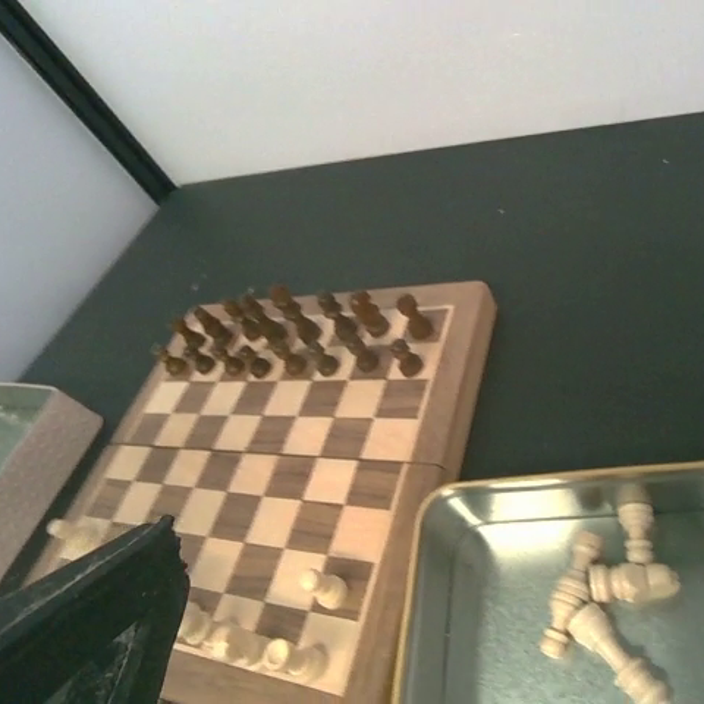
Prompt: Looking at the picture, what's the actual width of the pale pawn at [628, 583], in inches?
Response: Best guess: 0.7 inches.

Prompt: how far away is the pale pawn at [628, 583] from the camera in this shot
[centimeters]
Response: Around 25.5 centimeters.

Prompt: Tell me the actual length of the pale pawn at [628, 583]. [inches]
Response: I make the pale pawn at [628, 583] about 1.5 inches.

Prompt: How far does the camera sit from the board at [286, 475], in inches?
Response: The depth is 14.2 inches.

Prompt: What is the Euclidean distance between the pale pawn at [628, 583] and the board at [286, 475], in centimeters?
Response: Just about 21.0 centimeters.

